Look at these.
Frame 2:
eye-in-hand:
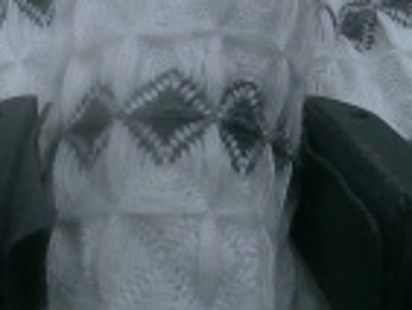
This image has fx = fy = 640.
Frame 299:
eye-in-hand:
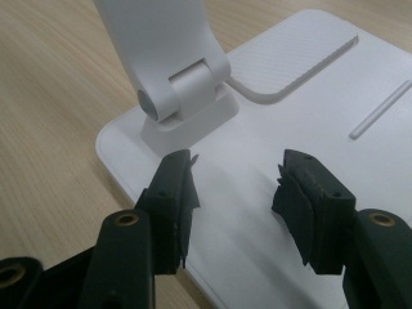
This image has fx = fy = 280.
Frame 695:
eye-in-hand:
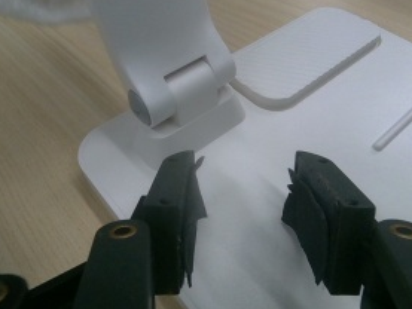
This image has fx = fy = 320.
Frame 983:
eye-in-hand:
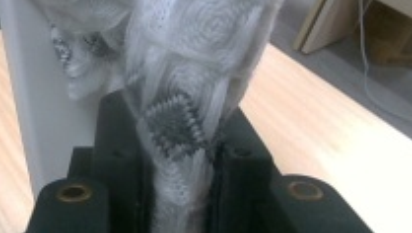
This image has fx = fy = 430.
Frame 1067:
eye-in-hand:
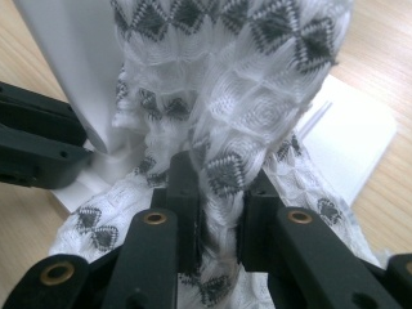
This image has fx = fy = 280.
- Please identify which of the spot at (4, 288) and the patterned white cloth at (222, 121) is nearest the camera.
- The patterned white cloth at (222, 121).
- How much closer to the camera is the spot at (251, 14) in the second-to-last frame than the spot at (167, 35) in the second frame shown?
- 31 mm.
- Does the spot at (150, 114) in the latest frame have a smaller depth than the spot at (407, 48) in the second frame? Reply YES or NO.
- YES.
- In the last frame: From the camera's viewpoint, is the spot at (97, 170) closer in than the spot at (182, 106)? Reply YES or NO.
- NO.
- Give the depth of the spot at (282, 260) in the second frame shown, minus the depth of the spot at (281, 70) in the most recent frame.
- 31 mm.
